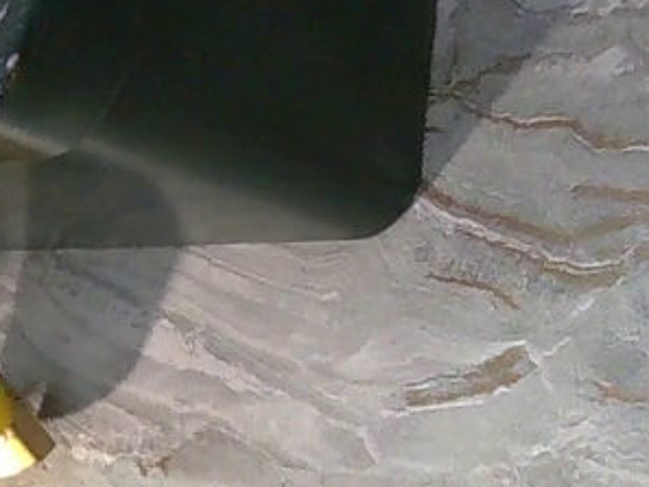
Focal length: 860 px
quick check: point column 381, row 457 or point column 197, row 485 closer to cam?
point column 381, row 457

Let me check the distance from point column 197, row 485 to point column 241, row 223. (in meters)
0.061

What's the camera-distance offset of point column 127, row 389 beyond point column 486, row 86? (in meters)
0.044

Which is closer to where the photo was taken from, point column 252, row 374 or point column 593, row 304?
point column 593, row 304

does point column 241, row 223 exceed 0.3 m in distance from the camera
no

